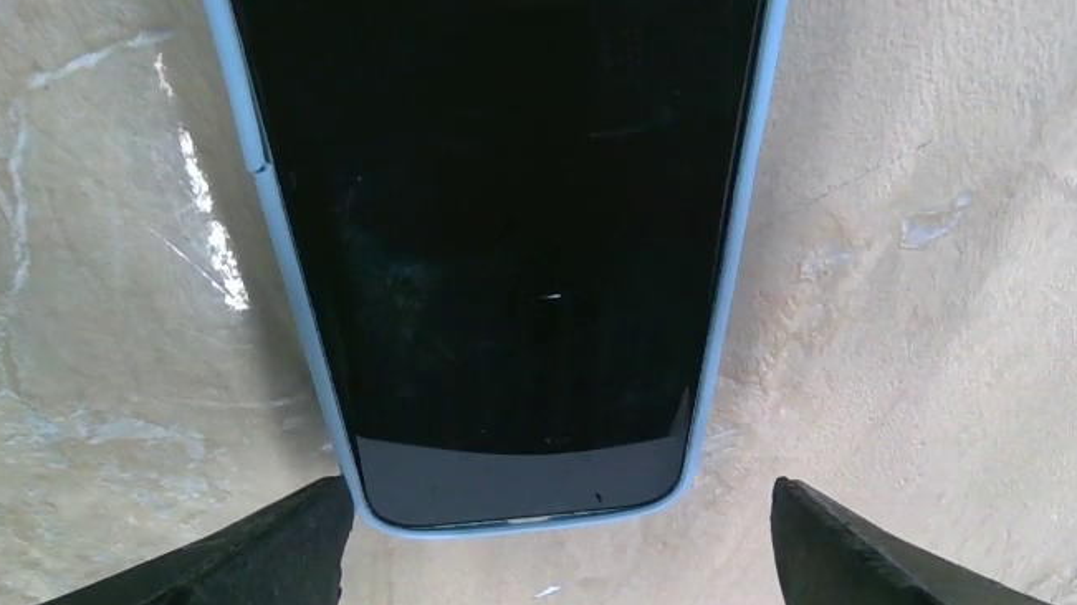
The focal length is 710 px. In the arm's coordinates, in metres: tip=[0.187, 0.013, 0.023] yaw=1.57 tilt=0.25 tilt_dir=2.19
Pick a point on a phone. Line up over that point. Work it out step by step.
Phone: pixel (502, 121)
Spot straight below the gripper: (555, 472)
Error right in the picture: about -0.006 m
Error up in the picture: about 0.075 m
Picture right, in the arm's axes = (cos(yaw), sin(yaw)) = (cos(1.57), sin(1.57)) = (0.001, 1.000)
Picture up, in the arm's axes = (-sin(yaw), cos(yaw)) = (-1.000, 0.001)
Move = error right * picture right + error up * picture up = -0.006 * (0.001, 1.000) + 0.075 * (-1.000, 0.001) = (-0.075, -0.006) m
Goal = tip + move = (0.187, 0.013) + (-0.075, -0.006) = (0.112, 0.007) m
Distance to move = sqrt((-0.075)^2 + (-0.006)^2) = 0.075 m
Lined up to begin with (within 0.02 m)? 0.075 >= 0.02, so no
